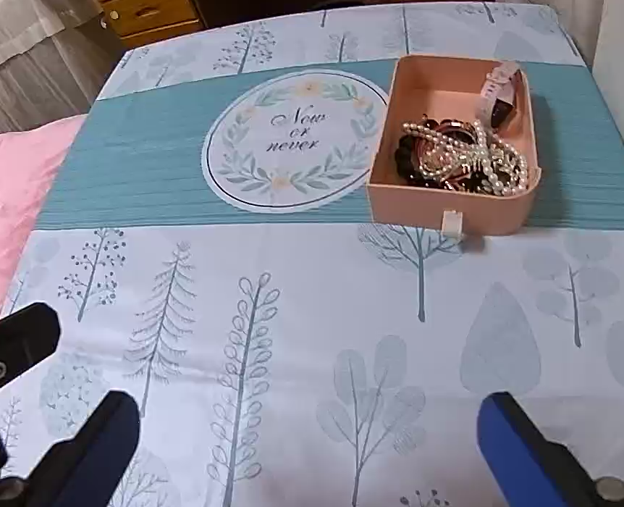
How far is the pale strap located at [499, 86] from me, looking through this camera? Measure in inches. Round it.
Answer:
The camera is 14 in from the pale strap located at [499, 86].
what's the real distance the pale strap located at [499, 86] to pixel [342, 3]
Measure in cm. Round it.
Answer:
About 124 cm apart.
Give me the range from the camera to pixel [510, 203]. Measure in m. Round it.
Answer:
Close to 0.30 m.
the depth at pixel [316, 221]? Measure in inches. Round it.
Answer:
15 in from the camera.
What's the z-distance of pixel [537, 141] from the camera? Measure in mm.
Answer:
Its depth is about 374 mm.
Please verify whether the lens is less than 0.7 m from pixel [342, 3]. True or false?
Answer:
false
